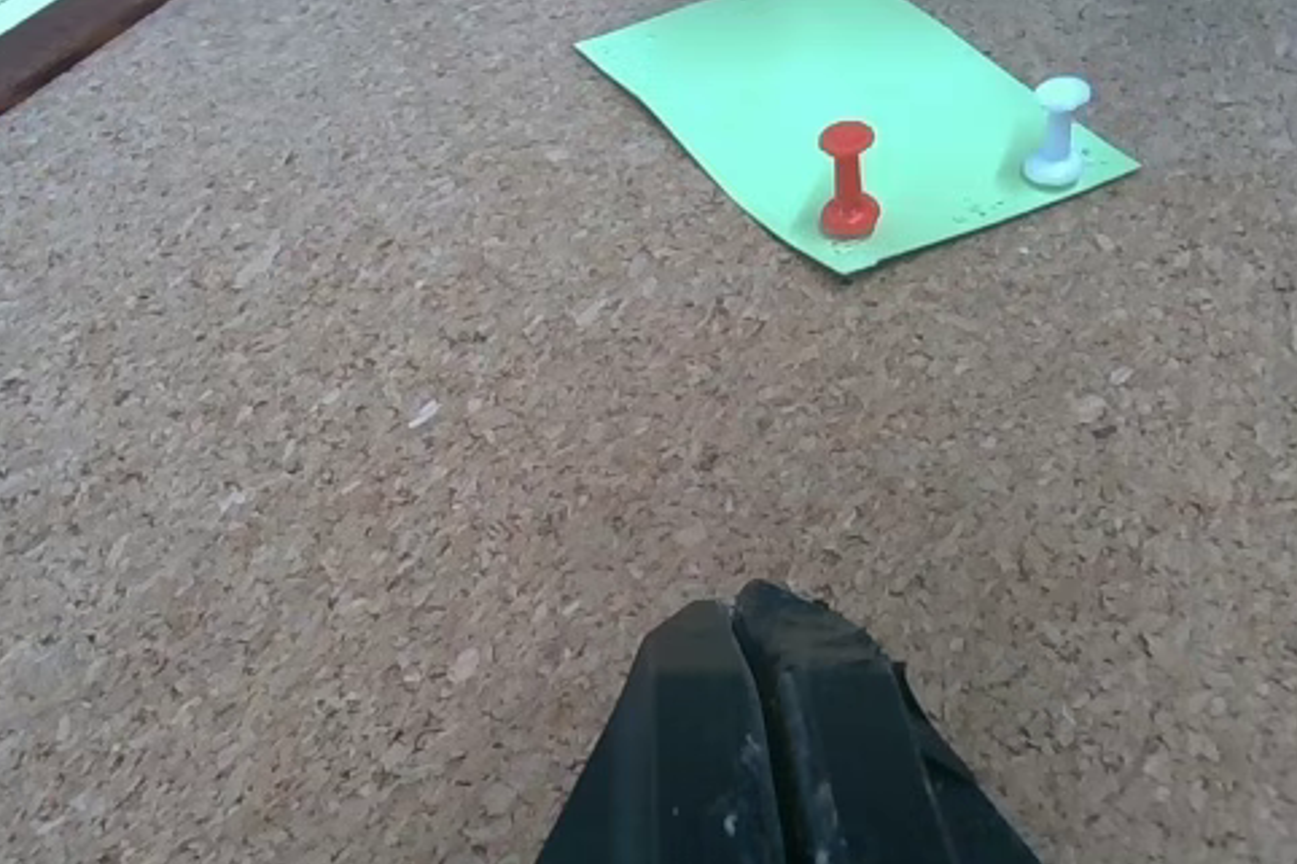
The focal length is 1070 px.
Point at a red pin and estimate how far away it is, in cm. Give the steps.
Location: (846, 176)
Edge pixels: (847, 122), (850, 237)
Size in pixels = √((850 − 847)² + (237 − 122)²) = 115 px
True size ≈ 1.4 cm
Distance = focal length × true size ÷ size in pixels = 1070 × 1.4 ÷ 115 = 13.0 cm
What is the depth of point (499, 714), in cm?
10.4
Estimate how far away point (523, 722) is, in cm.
10.3
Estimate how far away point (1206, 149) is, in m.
0.147
